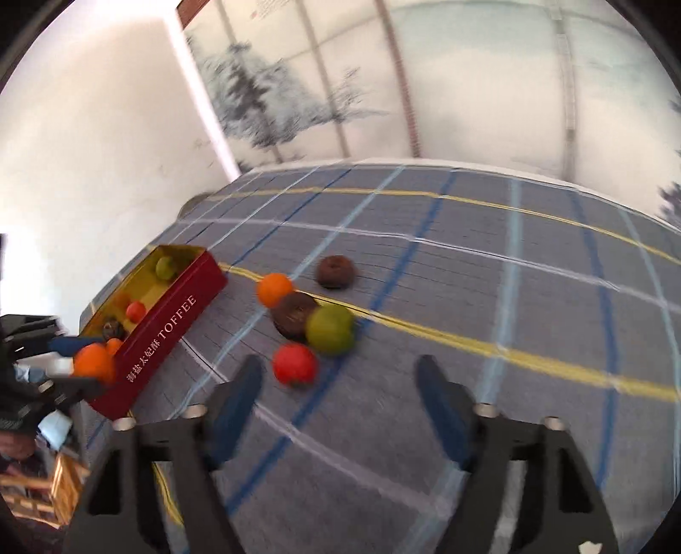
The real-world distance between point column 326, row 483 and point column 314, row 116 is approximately 135 cm.
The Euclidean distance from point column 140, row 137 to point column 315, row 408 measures 192 cm.
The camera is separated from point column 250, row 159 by 154 cm.
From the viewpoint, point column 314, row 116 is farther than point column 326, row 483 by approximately 94 cm.
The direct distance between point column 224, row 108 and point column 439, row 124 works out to 142 cm.
